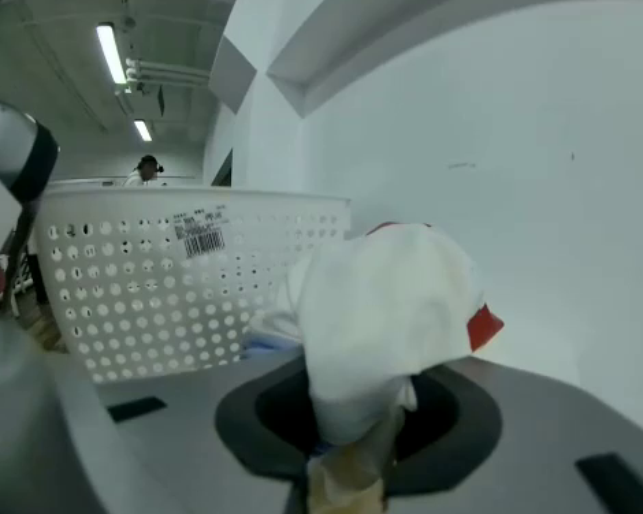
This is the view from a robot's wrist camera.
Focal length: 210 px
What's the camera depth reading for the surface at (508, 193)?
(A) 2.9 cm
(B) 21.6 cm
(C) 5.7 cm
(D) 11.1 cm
B
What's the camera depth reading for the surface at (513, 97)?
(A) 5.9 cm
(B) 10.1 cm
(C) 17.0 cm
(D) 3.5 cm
C
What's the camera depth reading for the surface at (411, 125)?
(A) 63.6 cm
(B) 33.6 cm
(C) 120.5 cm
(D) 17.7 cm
B
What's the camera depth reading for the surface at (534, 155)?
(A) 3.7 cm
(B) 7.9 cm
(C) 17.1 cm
C
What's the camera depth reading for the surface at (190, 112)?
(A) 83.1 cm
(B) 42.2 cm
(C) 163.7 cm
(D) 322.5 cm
D
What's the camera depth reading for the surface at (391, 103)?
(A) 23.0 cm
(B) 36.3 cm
B
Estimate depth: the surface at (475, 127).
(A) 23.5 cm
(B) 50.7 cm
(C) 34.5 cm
A
